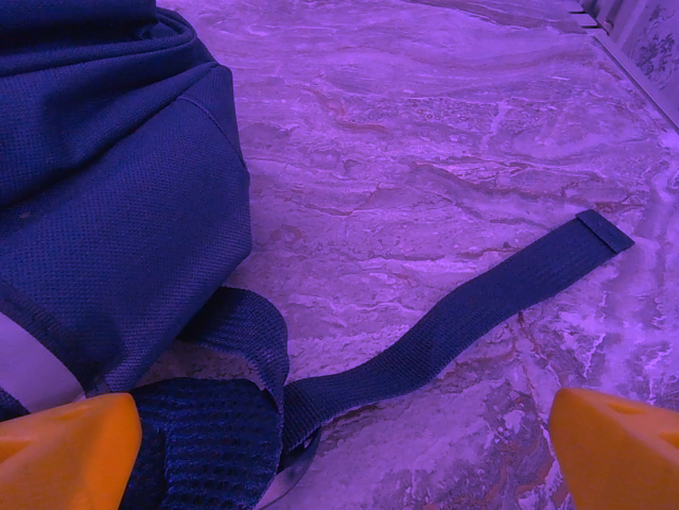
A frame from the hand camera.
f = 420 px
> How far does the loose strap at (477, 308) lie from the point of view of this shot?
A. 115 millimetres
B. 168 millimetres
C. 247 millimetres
B. 168 millimetres
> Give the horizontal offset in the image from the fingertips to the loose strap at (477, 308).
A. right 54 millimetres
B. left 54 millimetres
A. right 54 millimetres
